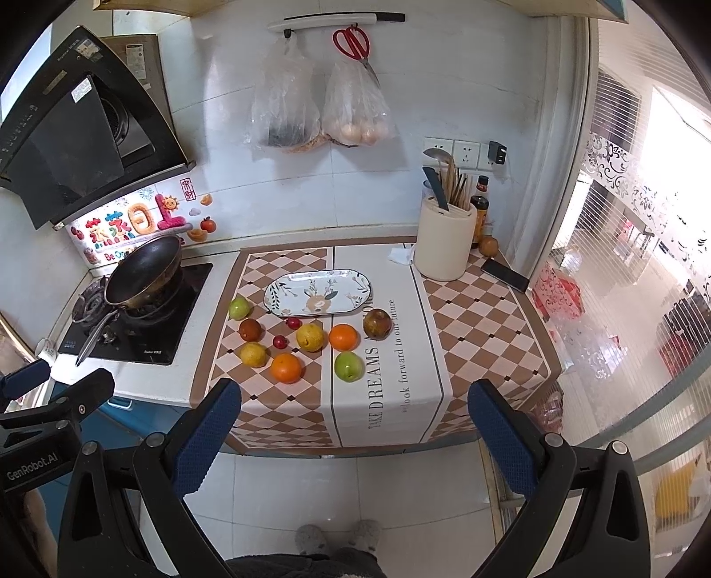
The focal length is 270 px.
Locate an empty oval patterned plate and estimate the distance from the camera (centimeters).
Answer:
[319, 291], 72.7 centimeters

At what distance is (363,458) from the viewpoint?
1.111 meters

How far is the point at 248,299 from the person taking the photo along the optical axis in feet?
2.405

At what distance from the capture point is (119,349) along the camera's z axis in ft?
2.001

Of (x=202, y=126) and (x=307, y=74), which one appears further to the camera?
(x=202, y=126)

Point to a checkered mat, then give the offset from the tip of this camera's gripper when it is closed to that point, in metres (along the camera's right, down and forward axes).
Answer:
[284, 418], offset (-0.151, 0.217, 0.418)

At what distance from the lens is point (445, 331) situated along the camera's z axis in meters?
0.628

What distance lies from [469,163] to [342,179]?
0.394 m

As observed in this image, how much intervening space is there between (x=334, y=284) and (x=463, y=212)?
15.29 inches

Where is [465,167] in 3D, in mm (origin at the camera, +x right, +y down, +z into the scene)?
(345, -413, 721)

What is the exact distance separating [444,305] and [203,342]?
2.086 ft

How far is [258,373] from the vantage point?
1.875ft

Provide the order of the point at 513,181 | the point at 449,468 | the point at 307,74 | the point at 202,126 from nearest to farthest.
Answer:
the point at 307,74 < the point at 202,126 < the point at 513,181 < the point at 449,468

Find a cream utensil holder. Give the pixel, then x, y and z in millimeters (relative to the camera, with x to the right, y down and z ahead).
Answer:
(444, 242), at (231, -150, 658)

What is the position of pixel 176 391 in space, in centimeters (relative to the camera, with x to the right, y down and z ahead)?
(-42.2, 21.5, 53.1)

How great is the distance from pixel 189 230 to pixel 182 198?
0.132 meters

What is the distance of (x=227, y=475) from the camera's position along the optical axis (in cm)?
102.5

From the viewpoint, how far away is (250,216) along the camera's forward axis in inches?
32.44

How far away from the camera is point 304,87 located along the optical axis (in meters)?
0.483

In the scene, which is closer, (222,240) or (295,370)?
(295,370)

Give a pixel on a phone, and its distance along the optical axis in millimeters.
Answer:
(505, 274), 742 millimeters

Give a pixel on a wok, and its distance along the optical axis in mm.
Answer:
[145,271], 728 mm
